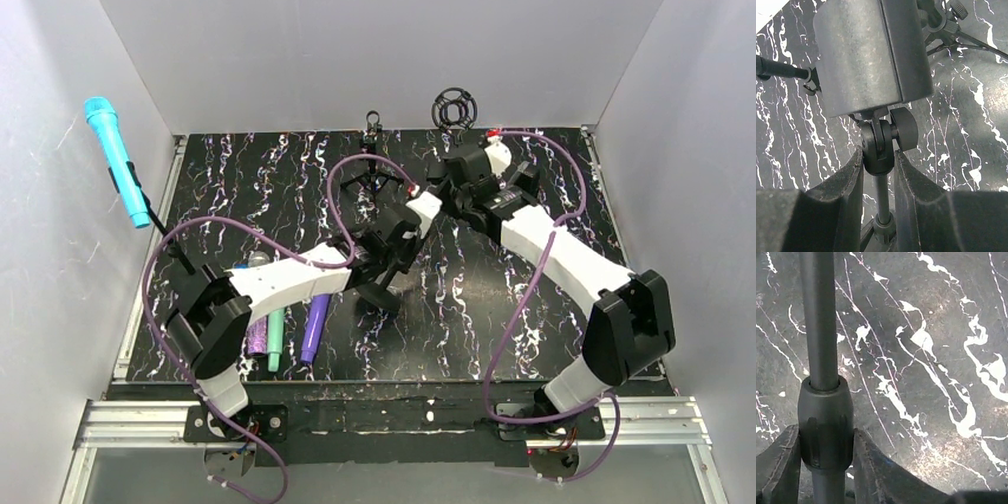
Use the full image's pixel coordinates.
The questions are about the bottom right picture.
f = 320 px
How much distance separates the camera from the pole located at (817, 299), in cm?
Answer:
around 10.3 cm
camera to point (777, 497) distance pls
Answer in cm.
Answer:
around 8.4 cm
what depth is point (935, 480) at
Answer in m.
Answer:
around 0.254 m
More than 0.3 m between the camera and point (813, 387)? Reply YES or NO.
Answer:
NO
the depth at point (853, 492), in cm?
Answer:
around 24.9 cm
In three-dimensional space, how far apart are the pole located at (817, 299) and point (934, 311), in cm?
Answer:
around 17.5 cm
